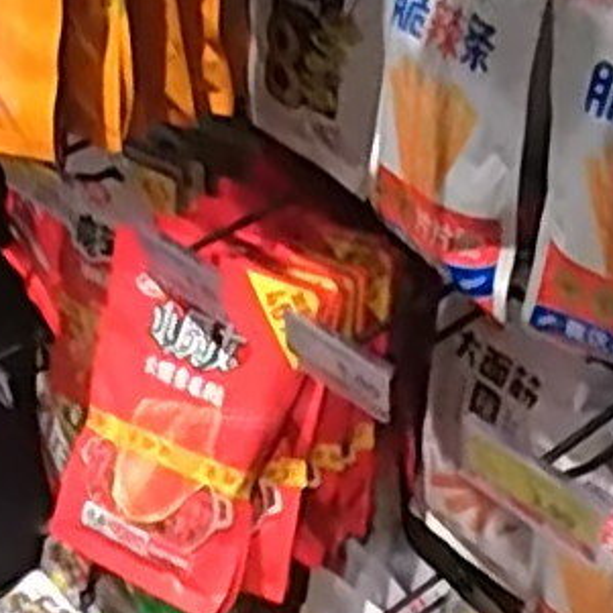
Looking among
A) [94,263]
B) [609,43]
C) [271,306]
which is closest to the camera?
[609,43]

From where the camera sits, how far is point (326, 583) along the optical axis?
109.0cm

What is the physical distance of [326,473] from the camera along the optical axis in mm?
973

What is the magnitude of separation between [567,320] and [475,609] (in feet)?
1.36

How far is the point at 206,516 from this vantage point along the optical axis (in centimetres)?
90.1

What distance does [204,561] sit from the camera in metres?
0.91

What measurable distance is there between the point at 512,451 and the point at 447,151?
0.593 feet

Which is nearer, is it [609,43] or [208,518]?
[609,43]

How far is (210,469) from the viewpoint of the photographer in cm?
89.4

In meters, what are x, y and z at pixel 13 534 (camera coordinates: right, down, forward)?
(-0.404, 0.314, 1.659)

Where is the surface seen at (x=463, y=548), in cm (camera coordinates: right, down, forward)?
(13.3, 20.5, 103.4)

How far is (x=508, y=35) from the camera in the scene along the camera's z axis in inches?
26.82

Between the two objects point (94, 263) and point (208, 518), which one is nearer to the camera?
point (208, 518)

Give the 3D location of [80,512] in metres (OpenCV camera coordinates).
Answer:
(-0.178, 0.162, 0.955)

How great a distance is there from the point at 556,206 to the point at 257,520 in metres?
0.36

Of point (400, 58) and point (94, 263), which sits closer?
point (400, 58)

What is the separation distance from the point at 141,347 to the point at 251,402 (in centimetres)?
11.7

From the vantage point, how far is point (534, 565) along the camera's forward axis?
90.7cm

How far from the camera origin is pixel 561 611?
0.89m

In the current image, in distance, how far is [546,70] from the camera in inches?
26.24

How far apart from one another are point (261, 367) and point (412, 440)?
7.76 inches

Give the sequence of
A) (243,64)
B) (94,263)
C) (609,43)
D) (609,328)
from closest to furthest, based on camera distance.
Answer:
(609,43) < (609,328) < (243,64) < (94,263)

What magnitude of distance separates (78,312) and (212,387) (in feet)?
0.95
